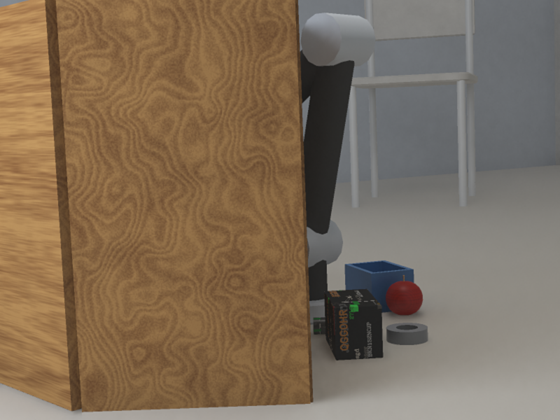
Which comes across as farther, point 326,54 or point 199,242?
point 326,54

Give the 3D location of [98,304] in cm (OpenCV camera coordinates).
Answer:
(-21.0, 10.9, 106.1)

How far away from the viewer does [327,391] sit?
1.115 metres

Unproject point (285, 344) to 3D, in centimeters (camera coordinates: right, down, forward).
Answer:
(0.7, 15.5, 106.3)

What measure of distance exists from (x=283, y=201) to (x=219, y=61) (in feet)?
0.569

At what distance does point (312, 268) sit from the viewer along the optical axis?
58.49 inches

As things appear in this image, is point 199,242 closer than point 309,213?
Yes

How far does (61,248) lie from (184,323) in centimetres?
16.4

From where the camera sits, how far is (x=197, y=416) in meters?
1.040

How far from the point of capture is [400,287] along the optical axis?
149.6cm

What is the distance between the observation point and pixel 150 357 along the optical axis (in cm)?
106.6

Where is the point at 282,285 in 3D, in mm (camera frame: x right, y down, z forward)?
(3, 87, 1056)

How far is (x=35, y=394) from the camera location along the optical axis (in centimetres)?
113.2

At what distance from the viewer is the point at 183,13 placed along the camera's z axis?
1026 mm

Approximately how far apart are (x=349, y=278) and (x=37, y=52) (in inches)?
29.90

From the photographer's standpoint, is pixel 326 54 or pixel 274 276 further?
pixel 326 54

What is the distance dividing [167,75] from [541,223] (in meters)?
1.828

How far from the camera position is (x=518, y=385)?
3.640 feet

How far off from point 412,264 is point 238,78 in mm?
1076

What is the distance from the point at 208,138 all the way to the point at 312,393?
1.050 ft

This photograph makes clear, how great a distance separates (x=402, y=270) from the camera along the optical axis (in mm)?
1547

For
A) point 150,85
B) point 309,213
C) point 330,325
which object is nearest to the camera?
point 150,85

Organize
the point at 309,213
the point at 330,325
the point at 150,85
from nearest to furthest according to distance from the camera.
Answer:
the point at 150,85 → the point at 330,325 → the point at 309,213
